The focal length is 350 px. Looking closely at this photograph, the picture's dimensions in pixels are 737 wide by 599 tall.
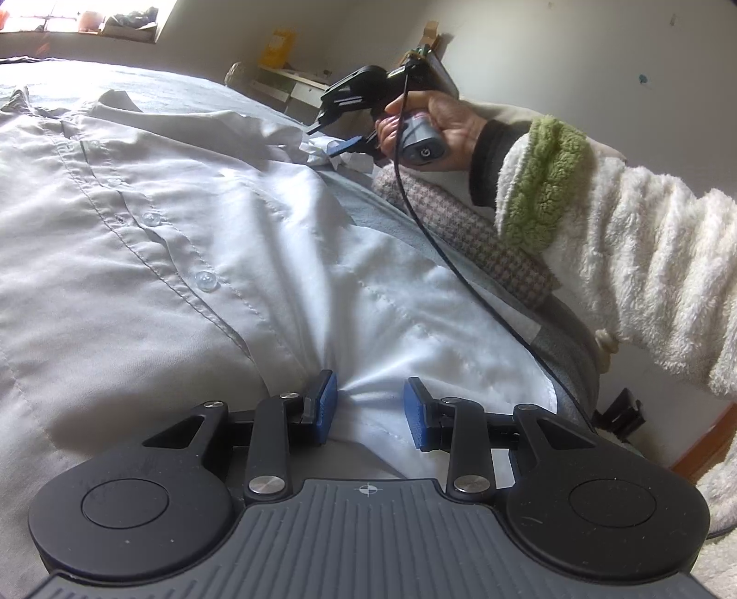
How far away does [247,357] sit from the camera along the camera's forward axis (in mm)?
128

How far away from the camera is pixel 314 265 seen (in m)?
0.20

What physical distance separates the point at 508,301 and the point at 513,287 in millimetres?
51

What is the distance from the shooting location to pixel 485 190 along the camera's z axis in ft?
0.96

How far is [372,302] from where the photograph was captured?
201mm

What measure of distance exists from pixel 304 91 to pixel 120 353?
190.8 centimetres

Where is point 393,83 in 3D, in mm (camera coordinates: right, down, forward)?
(26, -233, 323)

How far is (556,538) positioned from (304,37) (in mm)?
2566

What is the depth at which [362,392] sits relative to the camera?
5.97 inches

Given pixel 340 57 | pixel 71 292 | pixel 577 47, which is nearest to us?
pixel 71 292

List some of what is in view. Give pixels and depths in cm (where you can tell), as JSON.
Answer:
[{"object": "black cable", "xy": [442, 248]}, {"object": "green cuff", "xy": [544, 197], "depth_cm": 24.1}, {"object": "white button-up shirt", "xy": [192, 257], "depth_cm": 15.5}]

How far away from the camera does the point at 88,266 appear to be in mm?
117

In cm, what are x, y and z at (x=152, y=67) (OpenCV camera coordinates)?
(-122.8, -132.8, 136.1)

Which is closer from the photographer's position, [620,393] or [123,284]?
[123,284]

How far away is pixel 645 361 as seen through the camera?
1223 millimetres

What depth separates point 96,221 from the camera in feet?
0.47

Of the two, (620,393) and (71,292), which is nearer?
(71,292)

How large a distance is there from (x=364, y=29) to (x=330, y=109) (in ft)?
7.10
